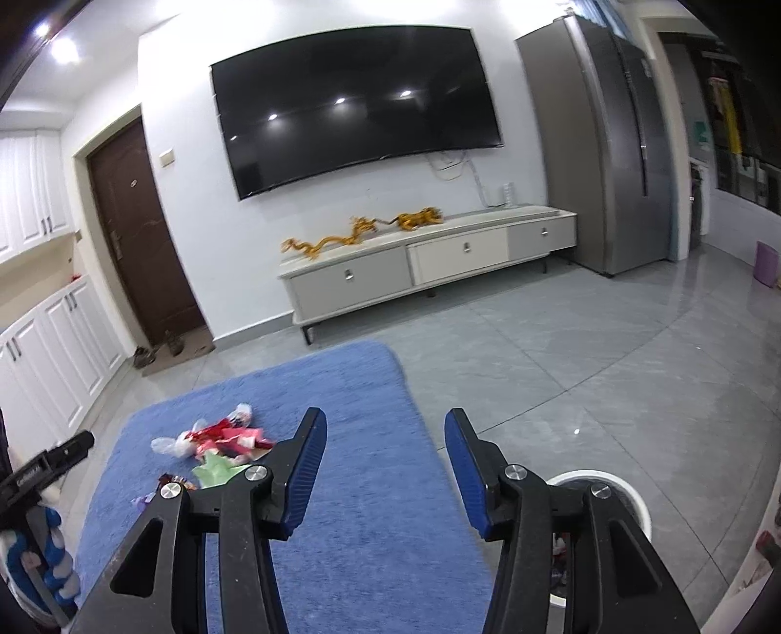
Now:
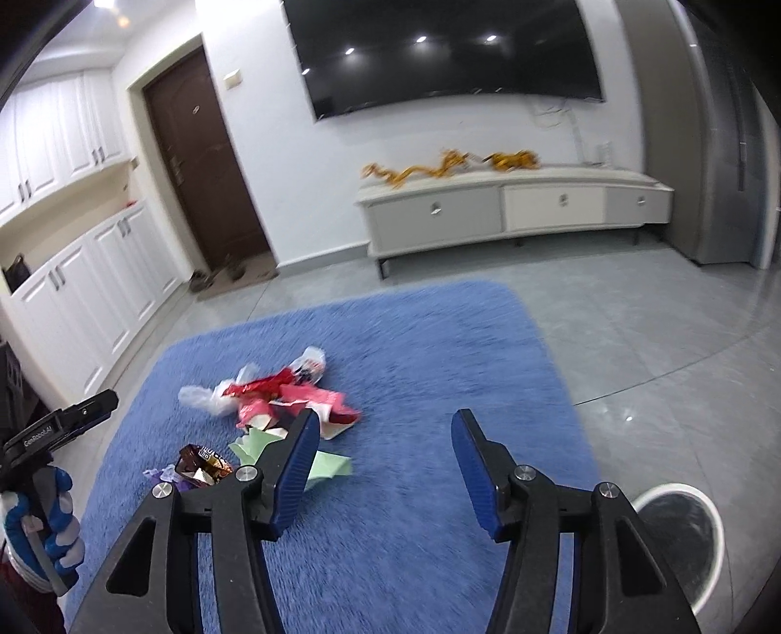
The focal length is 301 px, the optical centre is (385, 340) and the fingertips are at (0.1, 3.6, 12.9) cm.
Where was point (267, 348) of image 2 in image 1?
[211, 409]
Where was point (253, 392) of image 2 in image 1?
[204, 435]
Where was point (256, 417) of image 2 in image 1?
[208, 450]
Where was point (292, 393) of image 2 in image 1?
[230, 434]
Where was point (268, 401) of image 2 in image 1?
[215, 440]
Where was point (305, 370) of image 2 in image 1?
[238, 419]
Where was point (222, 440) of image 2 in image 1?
[188, 474]
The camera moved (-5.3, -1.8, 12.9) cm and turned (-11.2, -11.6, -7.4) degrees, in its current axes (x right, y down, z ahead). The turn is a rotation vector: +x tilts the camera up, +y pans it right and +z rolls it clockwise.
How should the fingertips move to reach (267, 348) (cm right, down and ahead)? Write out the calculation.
In image 1: (211, 409)
Lens distortion: too large to triangulate
Depth by eye ≈ 35.3 cm
Right of the camera ≈ -14.6 cm
Down from the camera ≈ 1.1 cm
Offset = (right, down, depth) − fingertips = (-14.6, 1.1, 35.3) − (0.1, 3.6, 12.9) = (-14.7, -2.5, 22.4) cm
Would closing now pinch that exact spot? no
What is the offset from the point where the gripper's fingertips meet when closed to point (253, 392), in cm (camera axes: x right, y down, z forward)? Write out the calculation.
In image 1: (204, 435)
Lens distortion: too large to triangulate
Depth by eye ≈ 25.2 cm
Right of the camera ≈ -12.0 cm
Down from the camera ≈ 4.8 cm
Offset = (right, down, depth) − fingertips = (-12.0, 4.8, 25.2) − (0.1, 3.6, 12.9) = (-12.1, 1.2, 12.3) cm
Would closing now pinch that exact spot? no
